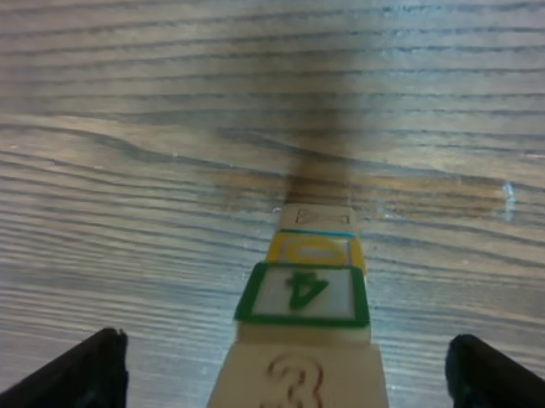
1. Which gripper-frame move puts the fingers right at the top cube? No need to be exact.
1 cm to the right / 0 cm up / 7 cm forward
